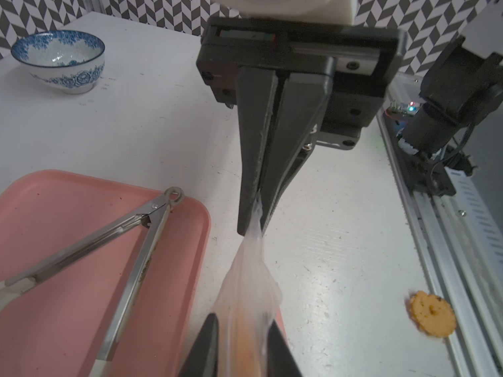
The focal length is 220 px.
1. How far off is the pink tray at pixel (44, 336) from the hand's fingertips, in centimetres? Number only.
19.2
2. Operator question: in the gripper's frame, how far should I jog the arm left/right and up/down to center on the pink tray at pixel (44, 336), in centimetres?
left 15.7, down 9.8
